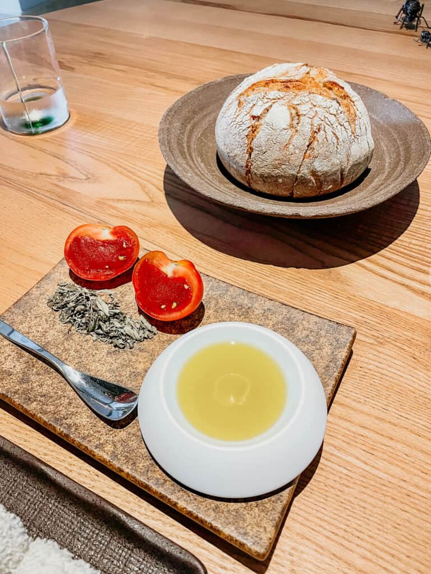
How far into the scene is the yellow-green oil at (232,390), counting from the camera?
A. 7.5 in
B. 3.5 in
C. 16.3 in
C
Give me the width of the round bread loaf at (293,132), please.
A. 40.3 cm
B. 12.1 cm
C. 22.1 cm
B
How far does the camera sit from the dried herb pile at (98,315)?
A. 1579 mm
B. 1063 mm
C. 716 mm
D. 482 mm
D
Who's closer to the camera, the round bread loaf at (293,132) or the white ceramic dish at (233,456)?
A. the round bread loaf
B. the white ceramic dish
B
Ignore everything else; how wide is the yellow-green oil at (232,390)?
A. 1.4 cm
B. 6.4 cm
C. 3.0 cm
B
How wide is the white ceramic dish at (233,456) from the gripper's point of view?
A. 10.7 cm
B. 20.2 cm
A
